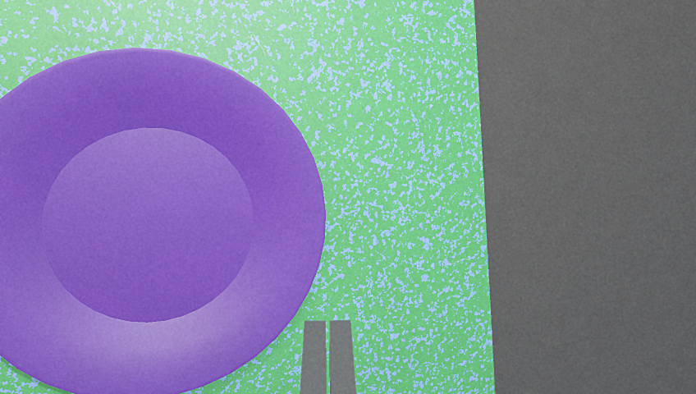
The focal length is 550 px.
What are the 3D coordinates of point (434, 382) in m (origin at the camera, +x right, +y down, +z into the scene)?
(0.083, 0.178, 0.531)

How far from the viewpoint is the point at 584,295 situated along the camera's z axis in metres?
1.496

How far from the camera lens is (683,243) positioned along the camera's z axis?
63.07 inches

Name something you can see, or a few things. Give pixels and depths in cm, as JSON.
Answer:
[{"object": "plate", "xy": [150, 222], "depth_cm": 40.2}]

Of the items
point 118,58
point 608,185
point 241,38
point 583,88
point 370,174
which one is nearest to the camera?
point 118,58

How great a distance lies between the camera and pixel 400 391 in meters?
0.518

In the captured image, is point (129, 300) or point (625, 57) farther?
point (625, 57)

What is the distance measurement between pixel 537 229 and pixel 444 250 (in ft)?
3.171

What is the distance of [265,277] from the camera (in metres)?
0.436

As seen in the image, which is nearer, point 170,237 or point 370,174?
point 170,237

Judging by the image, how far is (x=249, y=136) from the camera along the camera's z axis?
409mm

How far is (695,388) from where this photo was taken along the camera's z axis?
69.12 inches

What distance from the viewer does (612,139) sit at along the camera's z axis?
1.425 meters

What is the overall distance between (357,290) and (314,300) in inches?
1.54

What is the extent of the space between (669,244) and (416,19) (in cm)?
144.7

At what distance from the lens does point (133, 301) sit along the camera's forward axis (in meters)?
0.408

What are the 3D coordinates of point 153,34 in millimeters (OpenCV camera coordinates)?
(-134, -112, 382)

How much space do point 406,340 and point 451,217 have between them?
0.120m
